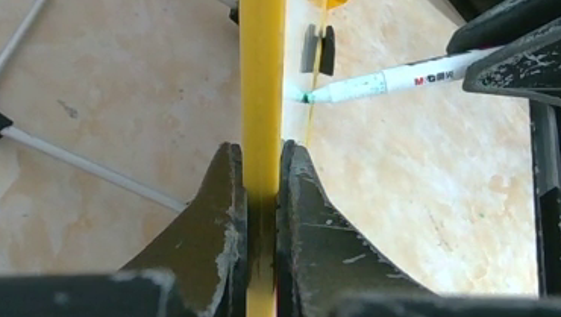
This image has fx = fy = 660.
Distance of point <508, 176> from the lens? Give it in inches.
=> Point <508, 176> sits about 21.0 in away.
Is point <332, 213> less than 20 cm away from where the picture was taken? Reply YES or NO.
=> YES
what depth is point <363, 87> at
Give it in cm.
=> Roughly 24.7 cm.
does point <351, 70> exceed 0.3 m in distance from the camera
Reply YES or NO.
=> YES
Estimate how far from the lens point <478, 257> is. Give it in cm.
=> It's 44.2 cm away.
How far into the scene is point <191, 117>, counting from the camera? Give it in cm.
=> About 33.4 cm from the camera.
